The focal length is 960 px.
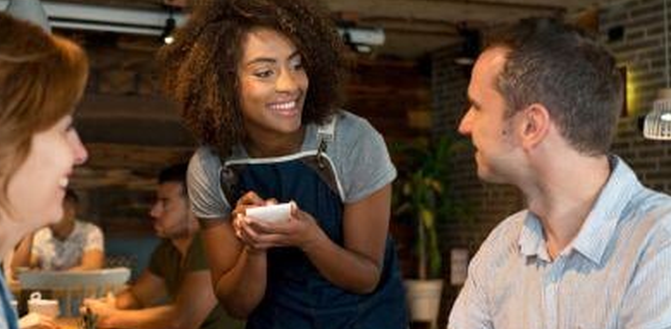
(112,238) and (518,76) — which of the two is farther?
(112,238)

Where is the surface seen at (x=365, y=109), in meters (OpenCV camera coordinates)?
(0.29, -0.53, 9.29)

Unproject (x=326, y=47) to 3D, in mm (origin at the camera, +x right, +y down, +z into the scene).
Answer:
(-24, -286, 2368)

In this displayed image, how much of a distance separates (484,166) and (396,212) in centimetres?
733

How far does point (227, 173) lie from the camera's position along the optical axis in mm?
2309

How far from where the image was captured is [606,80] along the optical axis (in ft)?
5.55

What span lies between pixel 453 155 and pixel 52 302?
6007mm

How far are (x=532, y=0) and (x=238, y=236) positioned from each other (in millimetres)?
5722

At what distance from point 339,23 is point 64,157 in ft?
21.1

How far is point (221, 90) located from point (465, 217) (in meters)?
6.85

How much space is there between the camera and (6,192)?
994 mm

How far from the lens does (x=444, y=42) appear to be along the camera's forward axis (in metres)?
9.04

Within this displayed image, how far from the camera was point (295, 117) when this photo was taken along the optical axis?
221 centimetres

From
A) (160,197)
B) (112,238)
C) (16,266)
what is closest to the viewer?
(160,197)

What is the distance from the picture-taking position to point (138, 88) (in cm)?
815

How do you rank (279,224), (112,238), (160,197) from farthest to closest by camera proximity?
(112,238)
(160,197)
(279,224)

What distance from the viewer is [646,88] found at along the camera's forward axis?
7.05 m

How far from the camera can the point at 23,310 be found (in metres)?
4.51

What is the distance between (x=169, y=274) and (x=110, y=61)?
15.0 feet

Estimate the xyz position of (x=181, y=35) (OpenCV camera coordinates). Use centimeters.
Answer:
(-40, -33, 247)

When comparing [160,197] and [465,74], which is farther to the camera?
[465,74]

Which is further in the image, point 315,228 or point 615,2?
point 615,2

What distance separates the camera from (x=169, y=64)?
2520mm
